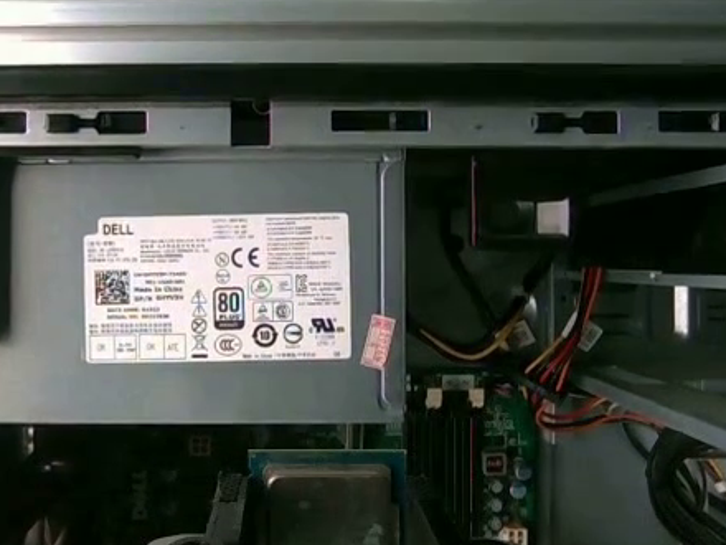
Input: Let me know the length of the grey power supply. No need to be exact.
Output: approx. 0.11 m
Input: I need the width of the grey power supply. No need to be exact.
Output: approx. 0.08 m
